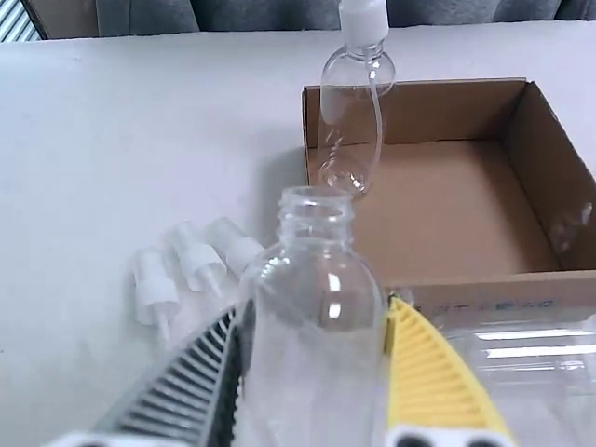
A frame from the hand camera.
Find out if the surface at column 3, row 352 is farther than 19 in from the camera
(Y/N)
N
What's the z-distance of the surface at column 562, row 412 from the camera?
approx. 9.9 in
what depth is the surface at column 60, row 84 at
approx. 17.8 in
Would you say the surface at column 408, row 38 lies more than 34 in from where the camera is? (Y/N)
N
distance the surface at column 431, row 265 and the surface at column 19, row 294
approx. 11.9 in
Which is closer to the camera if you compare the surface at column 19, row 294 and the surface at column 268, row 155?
the surface at column 19, row 294
